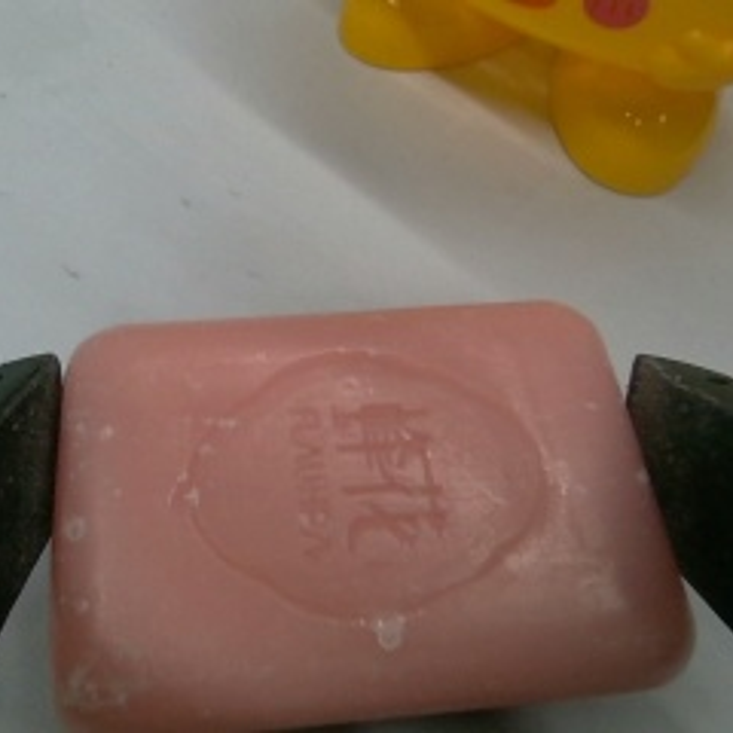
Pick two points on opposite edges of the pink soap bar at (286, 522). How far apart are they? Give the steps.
Physical size ≈ 6.6 cm
Opposite edges: (56, 536), (651, 502)
Apparent size = √((651 − 56)² + (536 − 502)²) = 596 px
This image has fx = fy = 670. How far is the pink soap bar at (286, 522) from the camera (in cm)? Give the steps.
Distance from the camera = focal length × physical size / apparent size = 670 × 6.6 / 596 = 7.4 cm
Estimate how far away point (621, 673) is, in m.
0.070
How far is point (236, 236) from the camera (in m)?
0.133
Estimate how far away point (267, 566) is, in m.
0.069
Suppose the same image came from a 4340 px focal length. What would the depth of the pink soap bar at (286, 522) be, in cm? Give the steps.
Distance from the camera = focal length × physical size / apparent size = 4340 × 6.6 / 596 = 48.1 cm
